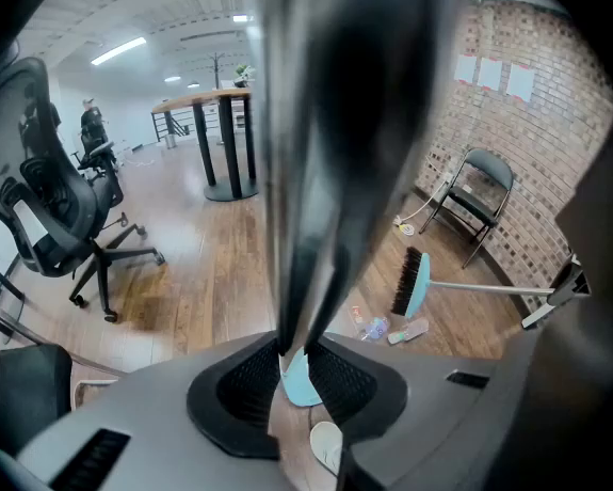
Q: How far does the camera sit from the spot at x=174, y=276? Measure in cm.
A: ~66 cm
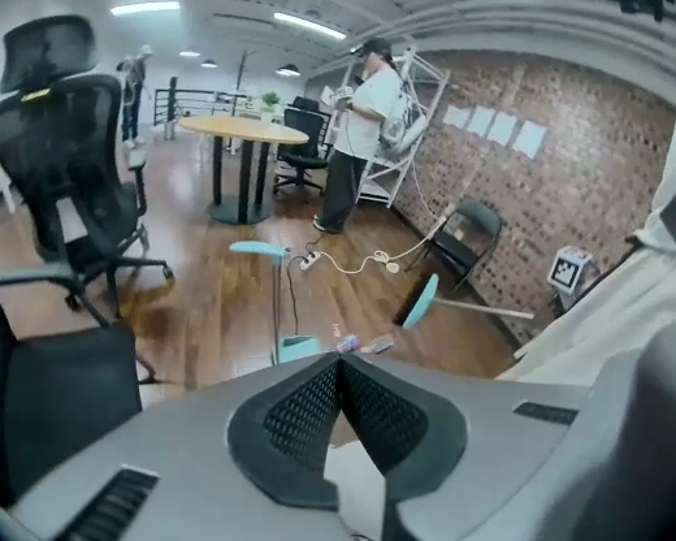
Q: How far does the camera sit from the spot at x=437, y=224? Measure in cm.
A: ~209 cm
